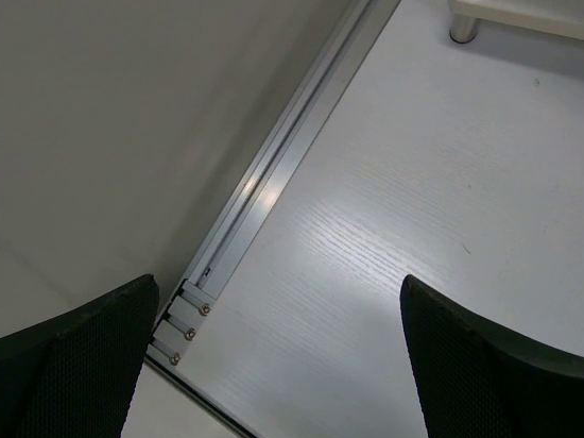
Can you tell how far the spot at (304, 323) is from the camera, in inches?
approx. 15.5 in
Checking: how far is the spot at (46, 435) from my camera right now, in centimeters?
approx. 8.3 cm
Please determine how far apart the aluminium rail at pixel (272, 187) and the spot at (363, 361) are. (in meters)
approx. 0.191 m
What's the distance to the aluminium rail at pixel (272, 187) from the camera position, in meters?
approx. 0.429 m
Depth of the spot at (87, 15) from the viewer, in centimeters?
approx. 41.1 cm
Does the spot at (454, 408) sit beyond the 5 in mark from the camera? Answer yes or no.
no
